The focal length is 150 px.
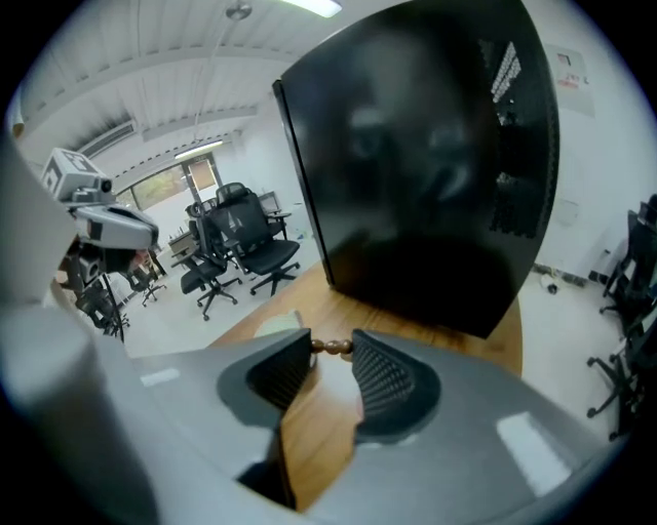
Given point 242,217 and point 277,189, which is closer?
point 242,217

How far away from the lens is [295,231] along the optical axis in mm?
2977

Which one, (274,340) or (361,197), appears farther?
(361,197)

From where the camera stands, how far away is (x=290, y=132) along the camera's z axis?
0.228 m

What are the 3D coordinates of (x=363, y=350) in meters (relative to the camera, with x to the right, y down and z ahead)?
(0.022, 0.061, 0.091)

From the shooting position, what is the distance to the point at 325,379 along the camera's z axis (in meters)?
0.223

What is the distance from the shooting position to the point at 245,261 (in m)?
1.367

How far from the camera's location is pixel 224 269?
1576 millimetres

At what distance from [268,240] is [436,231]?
172.0 cm

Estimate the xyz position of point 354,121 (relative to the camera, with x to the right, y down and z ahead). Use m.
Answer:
(0.031, -0.170, 0.155)

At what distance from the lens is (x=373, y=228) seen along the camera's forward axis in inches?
9.05

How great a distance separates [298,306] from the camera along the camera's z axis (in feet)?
1.280

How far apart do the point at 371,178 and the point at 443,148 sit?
0.096m

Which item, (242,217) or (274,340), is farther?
(242,217)

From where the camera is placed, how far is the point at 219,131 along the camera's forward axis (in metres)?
2.818

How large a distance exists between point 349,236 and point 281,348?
0.742 ft

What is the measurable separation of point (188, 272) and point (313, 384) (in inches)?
79.71
